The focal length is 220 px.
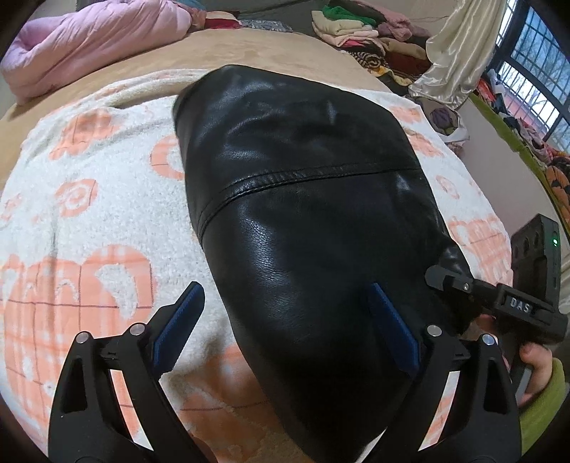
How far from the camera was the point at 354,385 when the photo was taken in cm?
8.8

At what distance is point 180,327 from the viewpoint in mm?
81

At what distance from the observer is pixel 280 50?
2.056 feet

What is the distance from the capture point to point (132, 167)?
0.621 ft

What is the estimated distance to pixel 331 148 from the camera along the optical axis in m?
0.138

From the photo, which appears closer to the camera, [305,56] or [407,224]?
[407,224]

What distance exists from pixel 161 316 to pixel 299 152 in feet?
0.377

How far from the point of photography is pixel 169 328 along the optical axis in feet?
0.232

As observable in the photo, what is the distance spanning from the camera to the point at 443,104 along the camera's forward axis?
1.101m

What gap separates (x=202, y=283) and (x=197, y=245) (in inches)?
1.26

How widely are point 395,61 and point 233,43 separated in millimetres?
1194

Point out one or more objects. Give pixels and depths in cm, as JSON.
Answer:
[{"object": "folded black leather jacket", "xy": [306, 199], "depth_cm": 11.7}]

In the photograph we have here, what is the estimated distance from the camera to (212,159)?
4.76 inches

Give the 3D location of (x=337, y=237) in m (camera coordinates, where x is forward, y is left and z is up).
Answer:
(0.117, -0.029, -0.005)

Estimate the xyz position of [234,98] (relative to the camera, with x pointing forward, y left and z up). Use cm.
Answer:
(14.0, 3.8, 9.5)

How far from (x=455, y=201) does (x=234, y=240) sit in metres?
0.370

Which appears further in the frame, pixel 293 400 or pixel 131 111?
pixel 131 111

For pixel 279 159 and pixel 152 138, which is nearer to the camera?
pixel 279 159
